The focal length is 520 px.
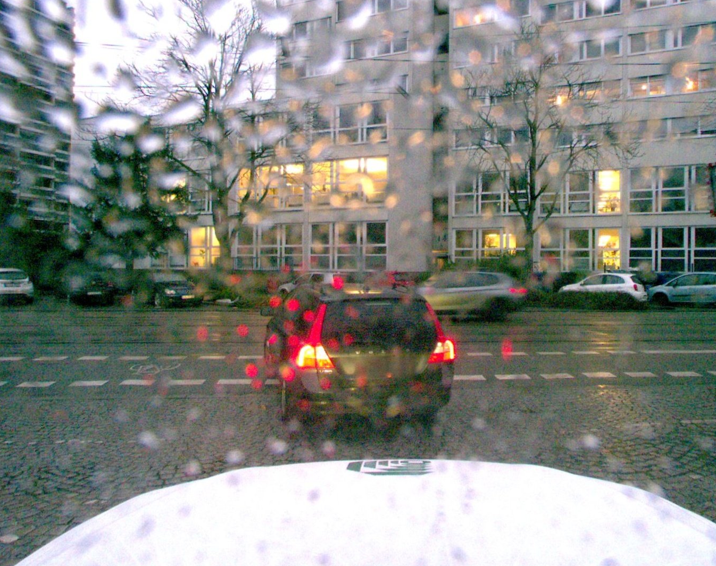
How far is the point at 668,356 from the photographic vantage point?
9230 millimetres

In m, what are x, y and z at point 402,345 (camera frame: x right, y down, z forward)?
(0.47, 0.61, 5.19)

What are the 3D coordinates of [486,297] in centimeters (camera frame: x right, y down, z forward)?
(389, 41, 1519)

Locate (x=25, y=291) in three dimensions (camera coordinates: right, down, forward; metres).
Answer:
(-13.17, 0.30, 21.31)

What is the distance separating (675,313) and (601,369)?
39.9ft

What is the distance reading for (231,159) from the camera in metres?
33.8

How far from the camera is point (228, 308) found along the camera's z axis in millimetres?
19632

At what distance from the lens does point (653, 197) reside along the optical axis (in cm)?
3118

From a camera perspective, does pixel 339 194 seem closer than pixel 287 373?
No

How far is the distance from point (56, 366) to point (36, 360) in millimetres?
830

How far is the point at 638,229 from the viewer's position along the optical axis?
3165 cm

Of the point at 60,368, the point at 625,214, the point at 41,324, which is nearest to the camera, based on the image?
the point at 60,368

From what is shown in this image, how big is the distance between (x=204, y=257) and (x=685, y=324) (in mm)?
28617

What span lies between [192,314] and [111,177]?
36.6 ft

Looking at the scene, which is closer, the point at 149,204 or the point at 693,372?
the point at 693,372

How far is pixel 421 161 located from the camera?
1325 inches

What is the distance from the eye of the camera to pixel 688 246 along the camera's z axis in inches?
1201

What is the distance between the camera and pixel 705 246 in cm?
3197

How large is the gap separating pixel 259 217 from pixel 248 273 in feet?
12.8

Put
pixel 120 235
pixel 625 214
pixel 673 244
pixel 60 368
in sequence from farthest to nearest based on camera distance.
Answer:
pixel 673 244 → pixel 625 214 → pixel 120 235 → pixel 60 368

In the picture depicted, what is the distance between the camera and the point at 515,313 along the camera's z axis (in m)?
15.3

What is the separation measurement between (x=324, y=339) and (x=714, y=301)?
22.6 metres

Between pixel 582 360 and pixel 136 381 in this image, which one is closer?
pixel 136 381
